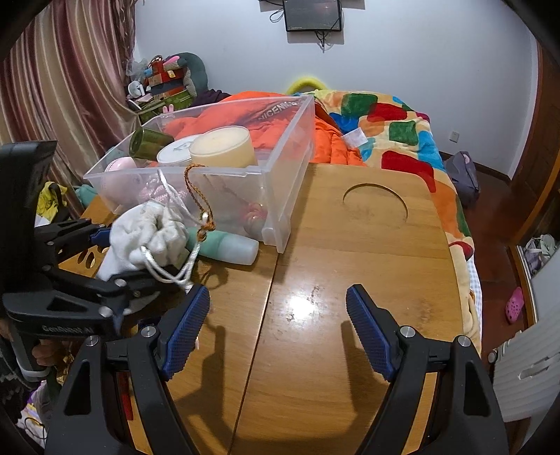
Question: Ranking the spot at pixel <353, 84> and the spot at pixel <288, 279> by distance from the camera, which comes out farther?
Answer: spot at pixel <353, 84>

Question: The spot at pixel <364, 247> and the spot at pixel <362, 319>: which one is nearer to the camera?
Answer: spot at pixel <362, 319>

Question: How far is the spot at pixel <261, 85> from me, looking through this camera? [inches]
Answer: 58.1

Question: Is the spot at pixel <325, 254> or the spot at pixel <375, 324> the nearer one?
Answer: spot at pixel <375, 324>

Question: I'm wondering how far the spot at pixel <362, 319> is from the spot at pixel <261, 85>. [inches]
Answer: 73.4

